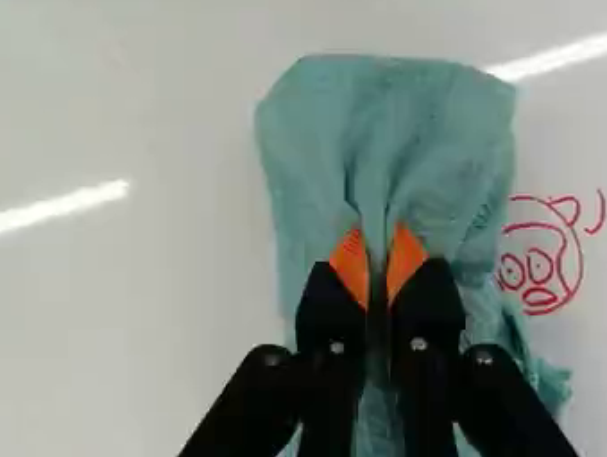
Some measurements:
Q: Compute the depth of the white desk at column 128, row 409 in camera coordinates.
A: around 256 mm
Q: What's the depth to the red drawing at column 541, row 271?
A: around 220 mm
Q: The green towel at column 389, row 131 — depth?
A: around 154 mm
Q: Between the red drawing at column 541, row 271 and the white desk at column 128, row 409, how far is it?
A: around 233 mm
Q: Find the depth of the point at column 111, row 201.
A: around 277 mm
Q: Can you tell how far the point at column 486, row 101 is from the camera?
A: around 153 mm
Q: Now find how far the point at column 382, row 260 is from the green towel at column 389, row 131.
A: around 48 mm
